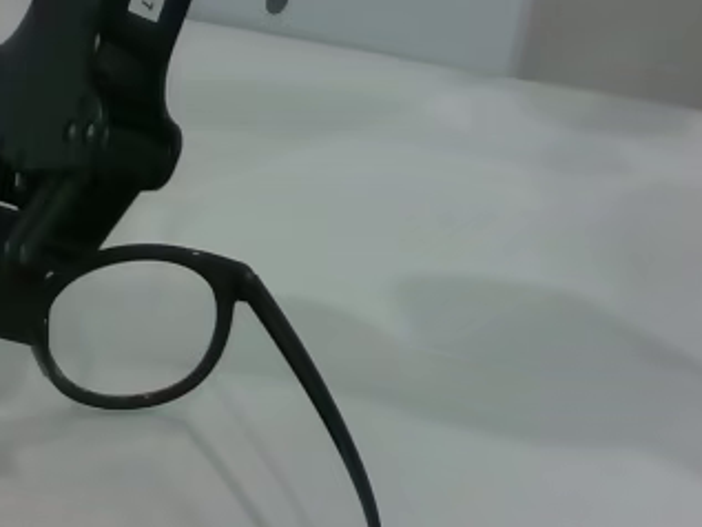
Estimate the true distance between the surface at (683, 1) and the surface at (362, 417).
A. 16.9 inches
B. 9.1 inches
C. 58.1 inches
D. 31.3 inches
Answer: C. 58.1 inches
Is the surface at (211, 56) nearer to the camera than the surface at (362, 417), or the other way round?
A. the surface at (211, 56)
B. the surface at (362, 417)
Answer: B. the surface at (362, 417)
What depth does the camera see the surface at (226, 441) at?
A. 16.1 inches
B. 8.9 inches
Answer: A. 16.1 inches
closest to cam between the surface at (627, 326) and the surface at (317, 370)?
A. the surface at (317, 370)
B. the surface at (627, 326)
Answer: A. the surface at (317, 370)
